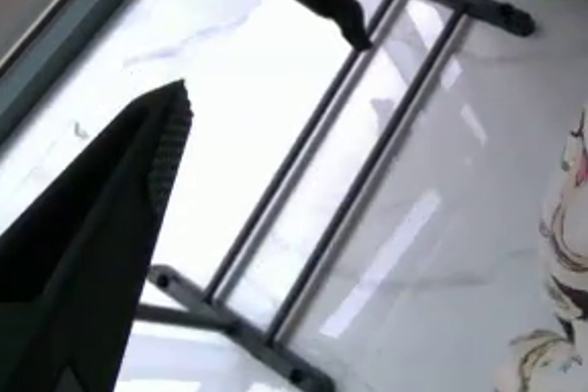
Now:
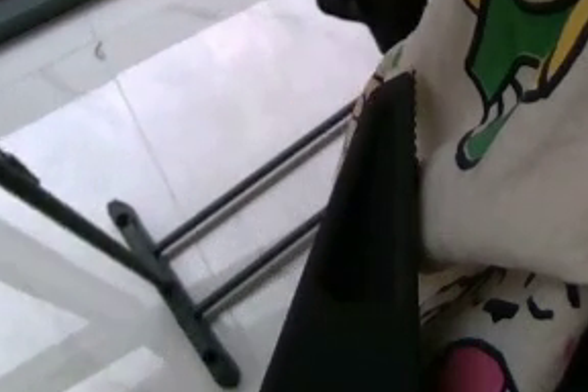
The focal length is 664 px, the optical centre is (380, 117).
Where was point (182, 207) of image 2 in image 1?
[215, 248]
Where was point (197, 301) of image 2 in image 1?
[264, 328]
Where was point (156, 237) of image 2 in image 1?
[202, 285]
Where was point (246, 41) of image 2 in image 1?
[213, 63]
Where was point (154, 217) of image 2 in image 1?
[193, 266]
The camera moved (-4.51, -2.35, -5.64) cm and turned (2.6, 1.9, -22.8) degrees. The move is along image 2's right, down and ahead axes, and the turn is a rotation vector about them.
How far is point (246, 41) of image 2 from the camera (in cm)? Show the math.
Same point in image 1: (213, 63)
Lens distortion: small
Without the rotation = (213, 63) rotated by (-2.6, -1.9, 22.8) degrees = (219, 27)
Disparity in x = 219 - 246 = -27 px
Pixels from centre = 219 - 380 = -161 px
Depth = (focal length · move right - pixels from centre · move ahead) / disparity = (664 · (-4.51) - (-161) · (-5.64)) / (-27) = (-2994.64 - 908.04) / (-27) = -3902.68 / (-27) = 144.5 cm
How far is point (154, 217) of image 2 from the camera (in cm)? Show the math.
Same point in image 1: (193, 266)
Lens distortion: small
Without the rotation = (193, 266) rotated by (-2.6, -1.9, 22.8) degrees = (118, 208)
Disparity in x = 118 - 154 = -36 px
Pixels from centre = 118 - 380 = -262 px
Depth = (focal length · move right - pixels from centre · move ahead) / disparity = (664 · (-4.51) - (-262) · (-5.64)) / (-36) = (-2994.64 - 1477.68) / (-36) = -4472.32 / (-36) = 124.2 cm
